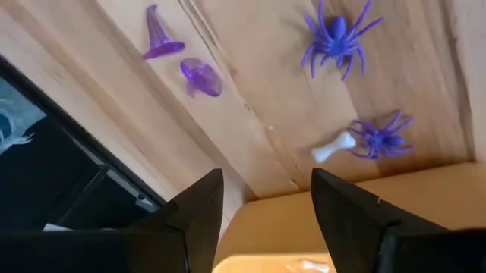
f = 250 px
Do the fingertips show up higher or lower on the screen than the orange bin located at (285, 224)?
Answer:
Higher.
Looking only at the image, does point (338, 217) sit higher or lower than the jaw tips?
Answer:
Lower.
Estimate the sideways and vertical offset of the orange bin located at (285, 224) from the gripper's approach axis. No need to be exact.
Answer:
1 cm right and 5 cm down.
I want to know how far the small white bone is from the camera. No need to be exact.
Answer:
14 cm.
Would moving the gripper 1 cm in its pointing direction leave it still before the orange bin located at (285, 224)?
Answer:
Yes.
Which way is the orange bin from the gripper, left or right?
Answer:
Right.
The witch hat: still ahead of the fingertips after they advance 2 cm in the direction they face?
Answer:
Yes.
